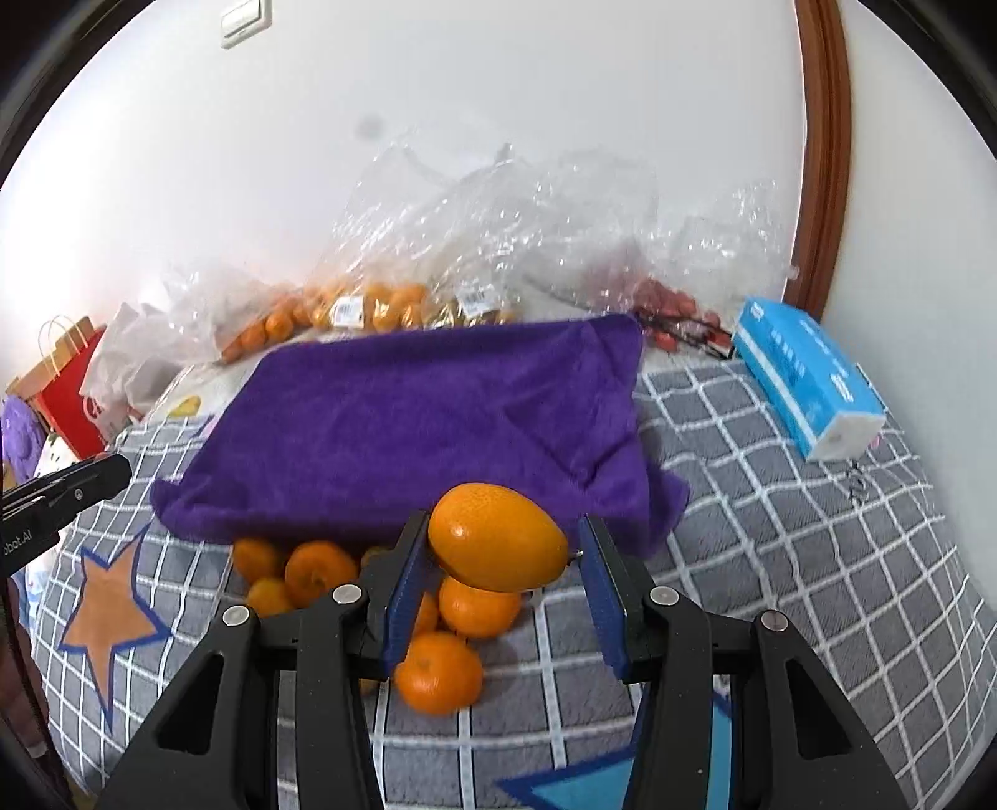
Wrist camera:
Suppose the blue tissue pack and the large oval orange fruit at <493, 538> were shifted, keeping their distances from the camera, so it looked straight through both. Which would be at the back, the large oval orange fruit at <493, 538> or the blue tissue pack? the blue tissue pack
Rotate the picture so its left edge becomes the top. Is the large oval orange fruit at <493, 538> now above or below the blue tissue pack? above
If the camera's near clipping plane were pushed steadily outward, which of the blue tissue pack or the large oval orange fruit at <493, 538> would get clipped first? the large oval orange fruit
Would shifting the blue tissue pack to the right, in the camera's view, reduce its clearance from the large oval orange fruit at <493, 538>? no
